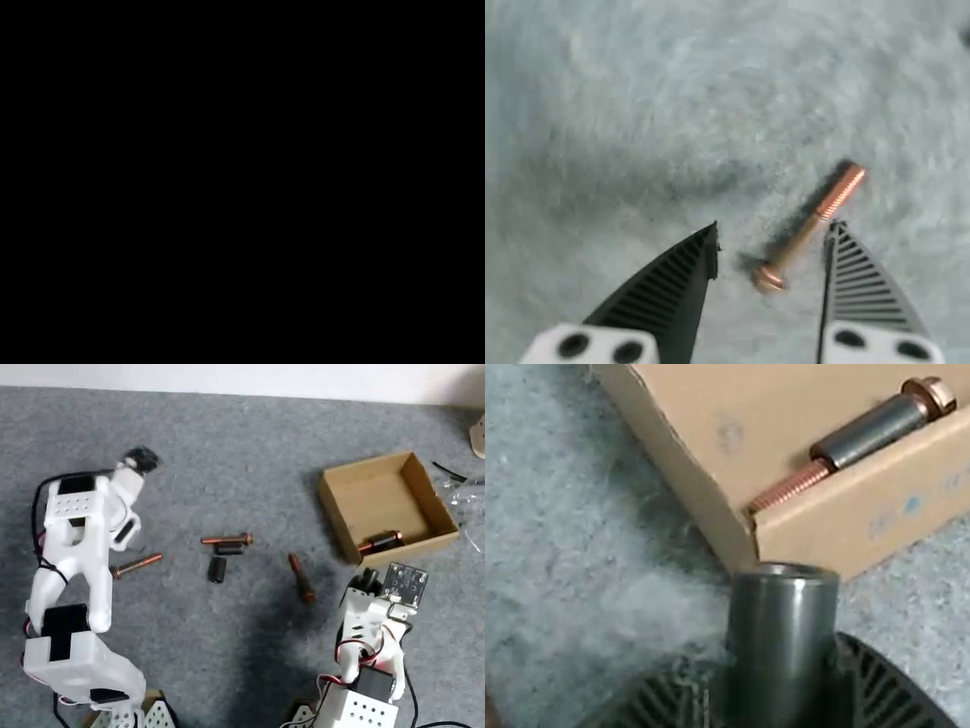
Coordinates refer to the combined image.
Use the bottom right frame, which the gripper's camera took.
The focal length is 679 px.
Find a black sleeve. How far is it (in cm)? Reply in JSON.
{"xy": [774, 666], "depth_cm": 12.2}
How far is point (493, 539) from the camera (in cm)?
20.7
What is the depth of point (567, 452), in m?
0.225
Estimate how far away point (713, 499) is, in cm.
16.6
